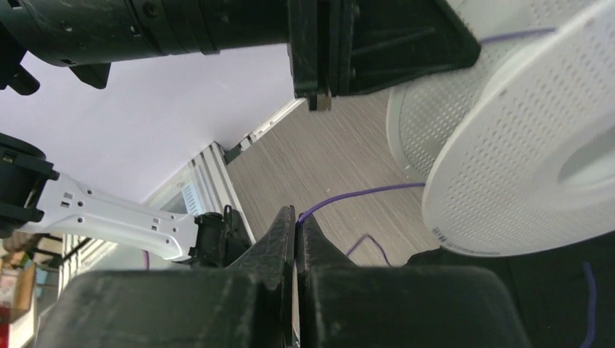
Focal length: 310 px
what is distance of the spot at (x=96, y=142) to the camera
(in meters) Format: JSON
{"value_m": 0.649}
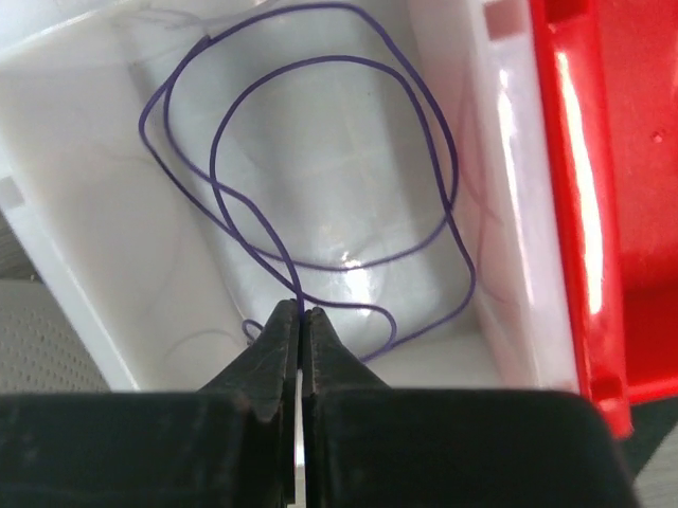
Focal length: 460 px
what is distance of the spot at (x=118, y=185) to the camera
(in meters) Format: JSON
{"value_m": 0.133}
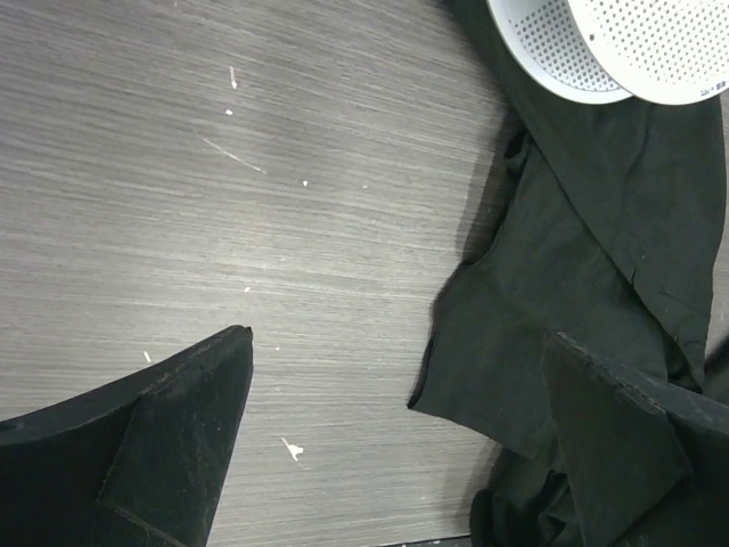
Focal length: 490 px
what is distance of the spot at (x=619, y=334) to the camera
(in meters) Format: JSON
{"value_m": 0.369}
